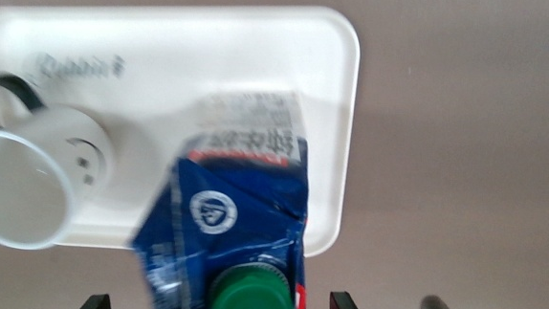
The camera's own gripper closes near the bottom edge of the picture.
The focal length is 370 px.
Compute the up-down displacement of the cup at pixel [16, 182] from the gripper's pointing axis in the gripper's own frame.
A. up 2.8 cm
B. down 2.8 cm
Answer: A.
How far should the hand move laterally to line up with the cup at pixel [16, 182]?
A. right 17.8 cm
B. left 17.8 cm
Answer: B.
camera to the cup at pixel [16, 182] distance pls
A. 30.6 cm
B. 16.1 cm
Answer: A.
